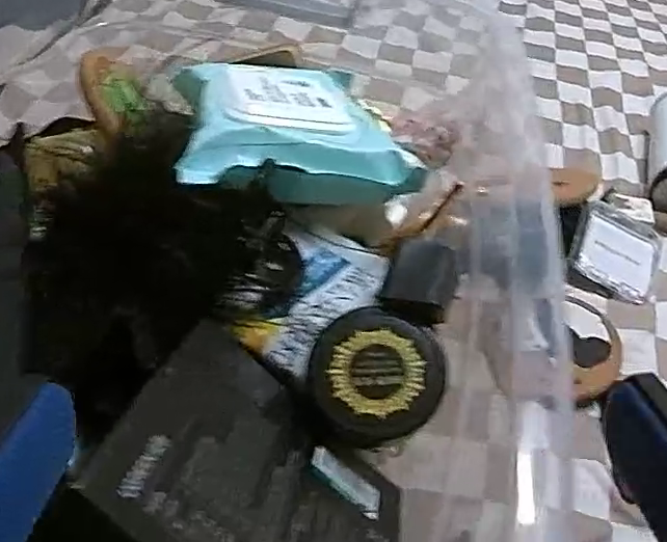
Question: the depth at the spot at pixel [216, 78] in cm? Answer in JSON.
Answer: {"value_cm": 30.4}

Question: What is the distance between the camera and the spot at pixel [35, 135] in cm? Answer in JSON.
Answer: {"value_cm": 27.8}

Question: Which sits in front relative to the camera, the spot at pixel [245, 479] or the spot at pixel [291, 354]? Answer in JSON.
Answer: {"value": "spot at pixel [245, 479]"}

